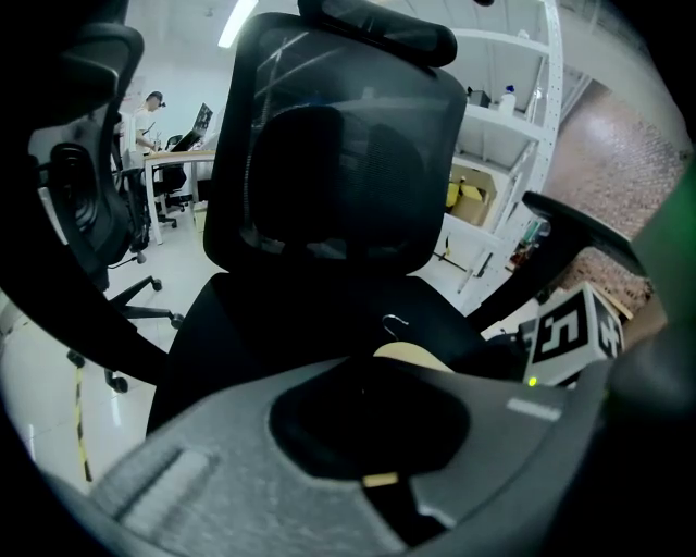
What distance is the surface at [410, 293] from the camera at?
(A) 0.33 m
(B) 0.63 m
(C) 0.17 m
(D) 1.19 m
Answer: A
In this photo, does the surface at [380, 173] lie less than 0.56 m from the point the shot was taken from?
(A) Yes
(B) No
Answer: A
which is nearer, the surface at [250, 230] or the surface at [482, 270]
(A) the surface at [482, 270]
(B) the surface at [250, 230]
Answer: B
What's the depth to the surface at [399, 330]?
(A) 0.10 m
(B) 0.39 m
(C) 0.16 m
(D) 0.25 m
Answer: D
